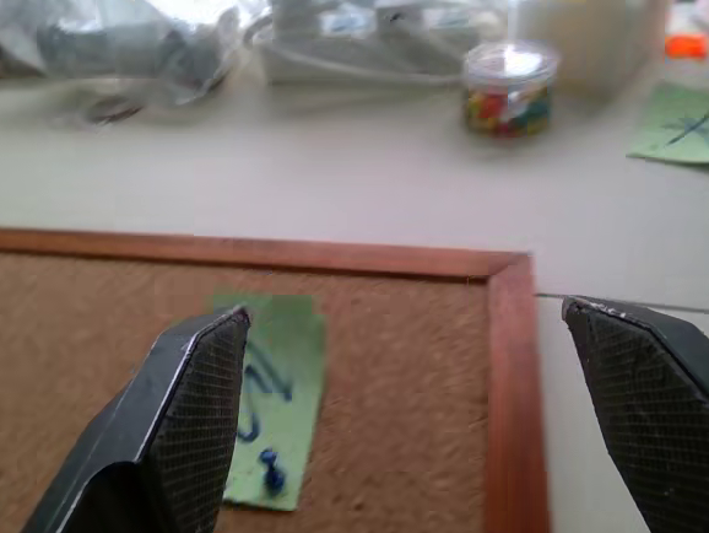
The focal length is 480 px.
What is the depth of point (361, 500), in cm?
14.7
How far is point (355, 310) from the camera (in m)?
0.199
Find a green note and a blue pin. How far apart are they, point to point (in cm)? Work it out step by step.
Green note: at (689, 125), depth ≈ 29.5 cm
Blue pin: at (272, 478), depth ≈ 15.3 cm
Offset in the image plane ≈ 28.6 cm
Depth offset = 29.5 - 15.3 = 14.2 cm
Distance = √(offset in the image plane² + depth offset²) = √(28.6² + 14.2²) = 31.9 cm
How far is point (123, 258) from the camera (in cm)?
24.7
